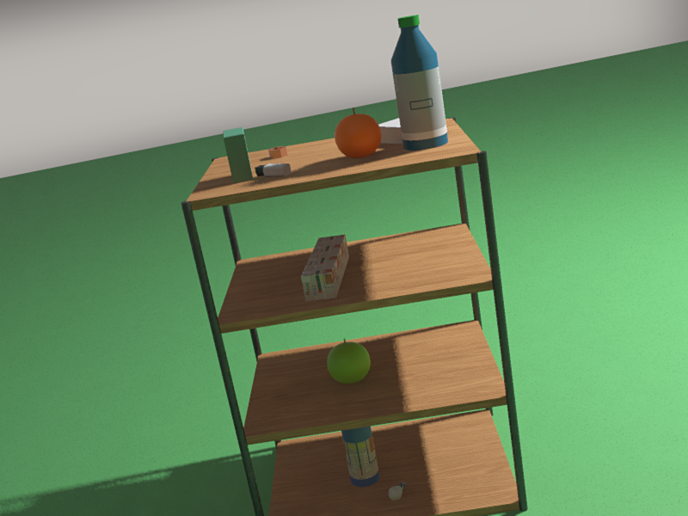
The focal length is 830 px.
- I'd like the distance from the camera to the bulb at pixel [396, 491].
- 1.34 m
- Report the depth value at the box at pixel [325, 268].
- 1.22 m
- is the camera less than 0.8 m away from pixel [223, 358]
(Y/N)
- N
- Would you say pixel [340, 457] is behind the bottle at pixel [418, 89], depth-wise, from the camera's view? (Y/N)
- Y
